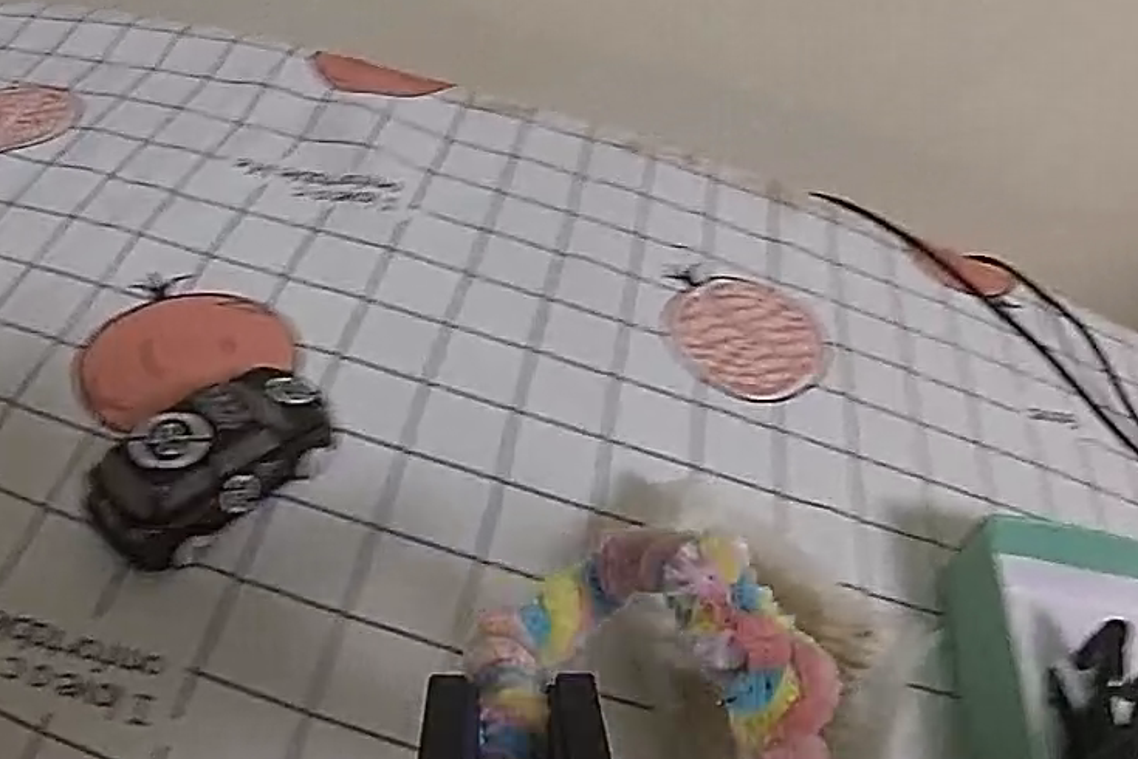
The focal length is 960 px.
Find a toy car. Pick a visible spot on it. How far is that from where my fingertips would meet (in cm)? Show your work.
Where the fingertips would meet: at (495, 712), depth ≈ 13.1 cm
Toy car: at (205, 460), depth ≈ 21.8 cm
Forward = object depth − fingertip depth = 21.8 − 13.1 = 8.7 cm
Right of the fingertips ≈ -6.8 cm
Down from the fingertips ≈ -3.5 cm
Total distance = √(forward² + right² + down²) = √(8.7² + (-6.8)² + (-3.5)²) = 11.6 cm
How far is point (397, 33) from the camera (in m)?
0.424
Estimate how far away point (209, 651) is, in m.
0.215
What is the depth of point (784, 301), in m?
0.351
